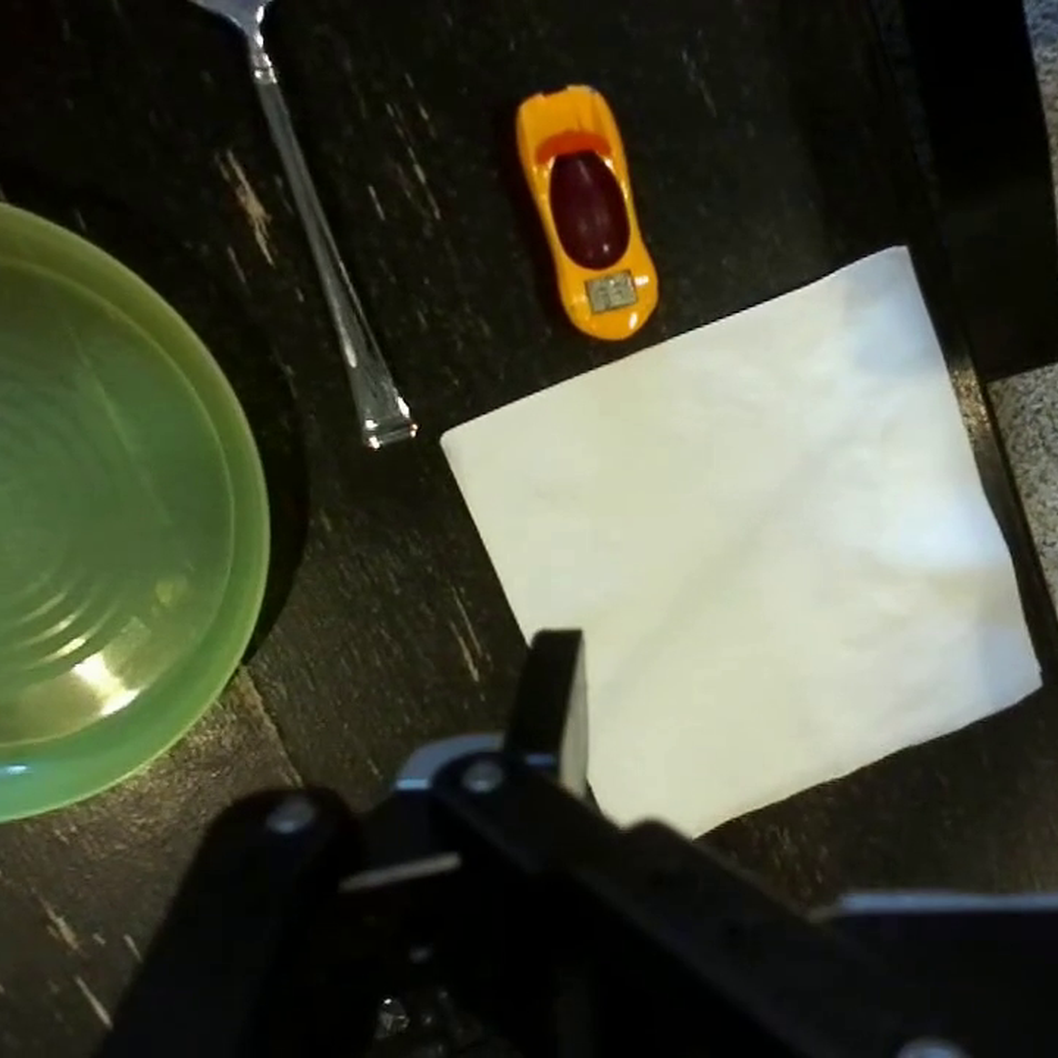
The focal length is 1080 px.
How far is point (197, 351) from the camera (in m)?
0.312
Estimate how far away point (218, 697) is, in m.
0.350
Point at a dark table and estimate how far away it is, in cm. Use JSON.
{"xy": [744, 90], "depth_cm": 33.8}
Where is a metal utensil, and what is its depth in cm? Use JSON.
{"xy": [315, 235], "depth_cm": 32.2}
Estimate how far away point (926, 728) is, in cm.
38.6
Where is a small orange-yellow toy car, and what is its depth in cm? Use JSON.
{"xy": [606, 259], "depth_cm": 32.6}
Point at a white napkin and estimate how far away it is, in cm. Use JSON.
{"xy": [758, 557], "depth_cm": 36.5}
